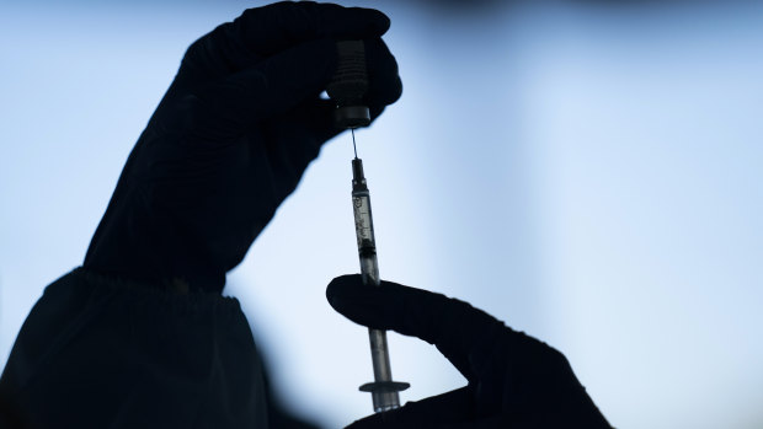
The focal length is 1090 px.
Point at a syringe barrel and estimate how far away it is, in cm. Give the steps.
Position in the image: (372, 277)
Edge pixels: (355, 159), (387, 409)
Size in the image = √((387 - 355)² + (409 - 159)²) = 252 px
True size ≈ 9.0 cm
Depth = focal length · true size / size in the image = 1090 · 9.0 / 252 = 38.9 cm
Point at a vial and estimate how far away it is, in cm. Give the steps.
Position in the image: (350, 86)
Edge pixels: (350, 41), (350, 127)
Size in the image = 127 - 41 = 86 px
True size ≈ 3.2 cm
Depth = focal length · true size / size in the image = 1090 · 3.2 / 86 = 40.6 cm
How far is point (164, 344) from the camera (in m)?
0.405
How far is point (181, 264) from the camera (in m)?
0.425
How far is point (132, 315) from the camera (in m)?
0.404
